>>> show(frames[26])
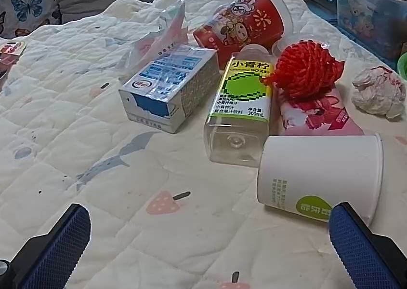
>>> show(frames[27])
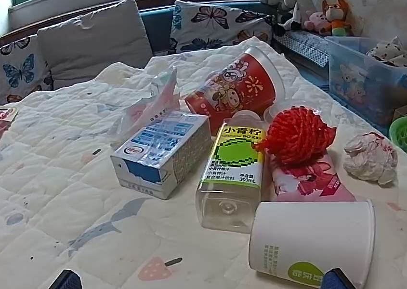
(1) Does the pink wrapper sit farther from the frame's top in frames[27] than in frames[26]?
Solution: yes
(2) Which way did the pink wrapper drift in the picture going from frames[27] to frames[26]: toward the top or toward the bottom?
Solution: toward the top
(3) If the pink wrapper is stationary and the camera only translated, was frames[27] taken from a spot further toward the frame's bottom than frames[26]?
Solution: no
